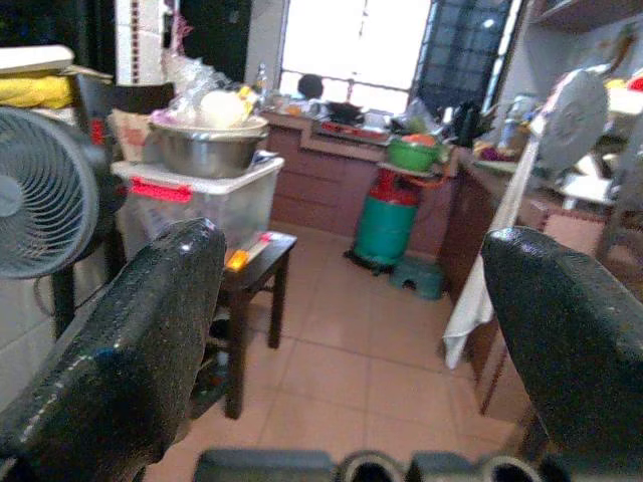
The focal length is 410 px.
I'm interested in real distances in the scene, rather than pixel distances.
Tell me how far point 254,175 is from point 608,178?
88.4 centimetres

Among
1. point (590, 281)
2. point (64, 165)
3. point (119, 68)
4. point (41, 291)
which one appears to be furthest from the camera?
point (119, 68)

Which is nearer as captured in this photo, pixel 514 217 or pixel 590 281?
pixel 590 281

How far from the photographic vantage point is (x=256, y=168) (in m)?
1.07

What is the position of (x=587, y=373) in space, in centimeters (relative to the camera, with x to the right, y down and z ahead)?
(4.2, 2.2, 6.4)

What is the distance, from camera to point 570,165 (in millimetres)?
994

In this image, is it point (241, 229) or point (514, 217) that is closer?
point (241, 229)

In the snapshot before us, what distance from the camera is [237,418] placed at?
1133 mm

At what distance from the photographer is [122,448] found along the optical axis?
2.36 inches

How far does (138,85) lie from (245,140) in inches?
15.33

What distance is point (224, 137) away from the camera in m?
0.90

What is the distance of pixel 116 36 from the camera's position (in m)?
1.03

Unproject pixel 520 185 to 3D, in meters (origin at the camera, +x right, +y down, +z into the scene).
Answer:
(0.578, -0.145, 1.184)

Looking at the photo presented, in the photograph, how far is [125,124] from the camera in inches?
38.29

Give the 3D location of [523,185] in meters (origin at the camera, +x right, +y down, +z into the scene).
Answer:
(0.584, -0.145, 1.179)

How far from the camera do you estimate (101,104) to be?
3.145ft

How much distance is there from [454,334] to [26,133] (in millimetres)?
1295

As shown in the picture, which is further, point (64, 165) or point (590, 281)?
point (64, 165)

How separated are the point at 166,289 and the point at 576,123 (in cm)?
115.8

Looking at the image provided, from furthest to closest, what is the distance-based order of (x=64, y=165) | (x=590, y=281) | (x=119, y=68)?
(x=119, y=68), (x=64, y=165), (x=590, y=281)

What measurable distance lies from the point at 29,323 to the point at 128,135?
479 millimetres

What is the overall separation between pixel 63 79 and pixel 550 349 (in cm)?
107.1

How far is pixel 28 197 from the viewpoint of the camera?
0.61 m
